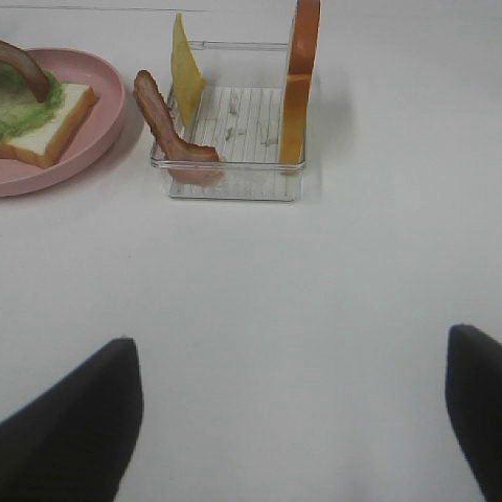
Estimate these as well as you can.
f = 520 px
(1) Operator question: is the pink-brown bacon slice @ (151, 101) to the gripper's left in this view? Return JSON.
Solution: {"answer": true}
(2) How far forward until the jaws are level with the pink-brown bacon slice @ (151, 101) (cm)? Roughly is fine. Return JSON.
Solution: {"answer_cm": 35}
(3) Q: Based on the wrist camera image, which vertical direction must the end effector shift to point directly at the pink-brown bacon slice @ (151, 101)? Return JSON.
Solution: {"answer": "up"}
